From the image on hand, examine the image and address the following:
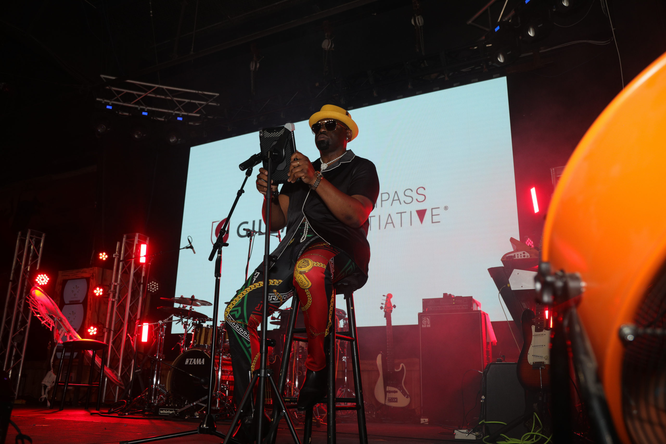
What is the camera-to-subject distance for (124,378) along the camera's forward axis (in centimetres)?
587

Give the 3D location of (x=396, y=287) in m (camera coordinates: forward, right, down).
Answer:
(4.61, 0.66, 0.68)

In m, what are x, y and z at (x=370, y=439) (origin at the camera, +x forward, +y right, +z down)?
(2.69, 0.23, 1.31)

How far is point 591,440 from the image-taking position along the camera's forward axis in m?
2.06

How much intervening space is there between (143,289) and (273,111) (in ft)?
9.93

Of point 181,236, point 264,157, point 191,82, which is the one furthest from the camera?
point 191,82

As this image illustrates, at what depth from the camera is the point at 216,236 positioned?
581cm

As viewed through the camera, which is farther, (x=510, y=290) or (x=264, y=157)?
(x=510, y=290)

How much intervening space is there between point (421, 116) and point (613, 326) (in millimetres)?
4912

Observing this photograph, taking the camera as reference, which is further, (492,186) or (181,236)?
(181,236)

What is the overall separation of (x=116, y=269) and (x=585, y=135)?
662 centimetres

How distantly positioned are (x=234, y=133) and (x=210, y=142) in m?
0.39

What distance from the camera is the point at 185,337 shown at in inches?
194

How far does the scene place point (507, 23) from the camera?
14.4ft

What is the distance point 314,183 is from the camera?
5.57ft

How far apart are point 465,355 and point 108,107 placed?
565 cm

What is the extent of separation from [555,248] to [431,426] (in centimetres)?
383

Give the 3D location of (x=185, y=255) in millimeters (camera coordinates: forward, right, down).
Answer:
(5875, -1941, 439)

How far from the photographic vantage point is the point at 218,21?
21.6 ft

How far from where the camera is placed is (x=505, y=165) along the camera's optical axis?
4480 mm

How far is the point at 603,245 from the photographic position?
36 cm

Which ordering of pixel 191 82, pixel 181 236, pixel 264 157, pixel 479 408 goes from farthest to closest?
pixel 191 82
pixel 181 236
pixel 479 408
pixel 264 157

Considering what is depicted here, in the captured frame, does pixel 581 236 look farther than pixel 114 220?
No
